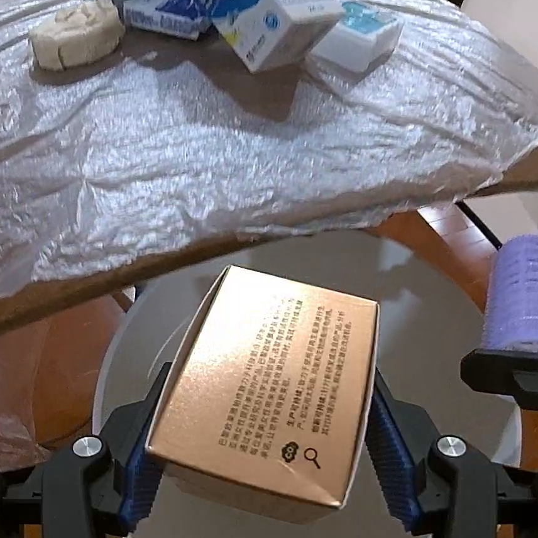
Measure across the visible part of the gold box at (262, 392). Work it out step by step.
True size ≈ 4.5 cm
Edge pixels: (171, 370), (366, 419)
Size in pixels = √((366 - 171)² + (419 - 370)²) = 201 px
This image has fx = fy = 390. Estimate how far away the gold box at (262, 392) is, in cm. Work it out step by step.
Depth = focal length · true size / size in pixels = 390 · 4.5 / 201 = 8.7 cm
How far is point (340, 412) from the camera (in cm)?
7.9
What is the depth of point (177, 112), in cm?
15.4
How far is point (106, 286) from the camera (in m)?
0.11
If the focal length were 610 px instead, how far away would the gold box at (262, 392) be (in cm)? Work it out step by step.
Depth = focal length · true size / size in pixels = 610 · 4.5 / 201 = 13.7 cm
